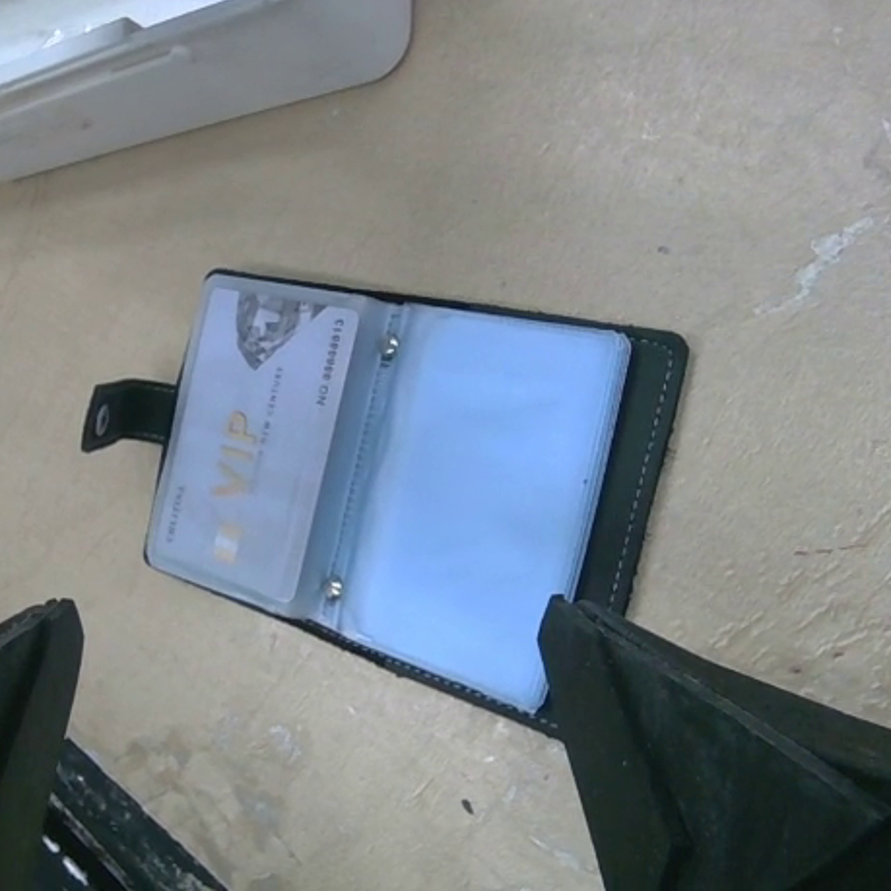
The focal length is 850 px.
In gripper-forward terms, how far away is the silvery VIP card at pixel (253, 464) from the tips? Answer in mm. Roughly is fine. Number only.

85

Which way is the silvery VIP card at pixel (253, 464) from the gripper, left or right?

left

